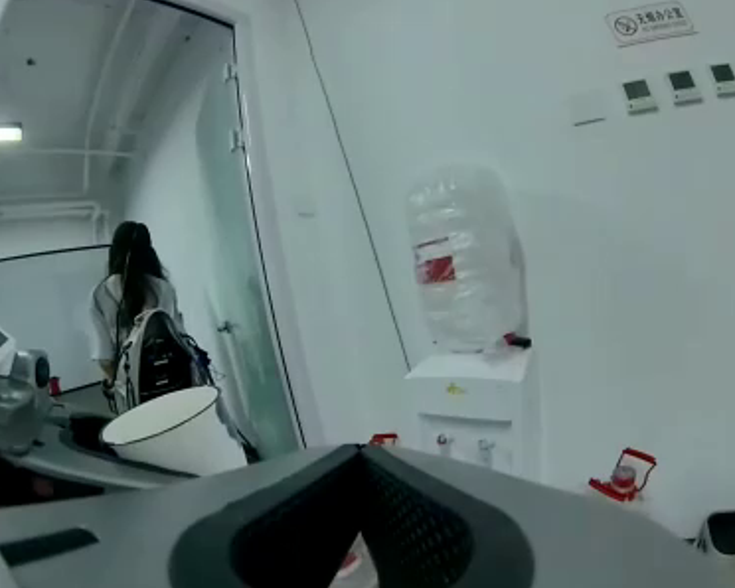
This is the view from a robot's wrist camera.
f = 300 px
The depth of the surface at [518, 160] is 75.8 cm.
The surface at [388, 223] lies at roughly 102.5 cm from the camera.
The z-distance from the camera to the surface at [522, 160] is 75.2 cm.
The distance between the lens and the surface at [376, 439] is 108.5 cm.
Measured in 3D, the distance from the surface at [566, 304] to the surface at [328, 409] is 91.4 cm.
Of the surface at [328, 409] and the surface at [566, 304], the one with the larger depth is the surface at [328, 409].
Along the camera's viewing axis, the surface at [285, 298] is 105.7 cm out.
